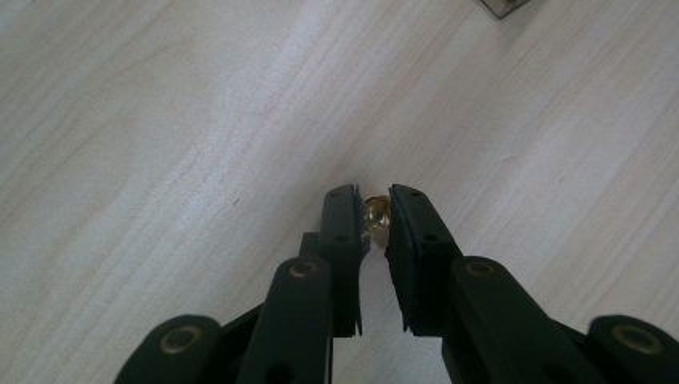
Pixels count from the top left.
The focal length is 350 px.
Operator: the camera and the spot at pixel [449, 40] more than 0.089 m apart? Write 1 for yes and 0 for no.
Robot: 1
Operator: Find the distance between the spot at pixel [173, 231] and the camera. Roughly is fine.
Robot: 0.11 m
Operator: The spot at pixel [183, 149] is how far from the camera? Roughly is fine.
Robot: 0.11 m
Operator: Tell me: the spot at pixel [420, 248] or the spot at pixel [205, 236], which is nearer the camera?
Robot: the spot at pixel [420, 248]
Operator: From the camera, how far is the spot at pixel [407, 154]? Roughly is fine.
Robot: 0.12 m
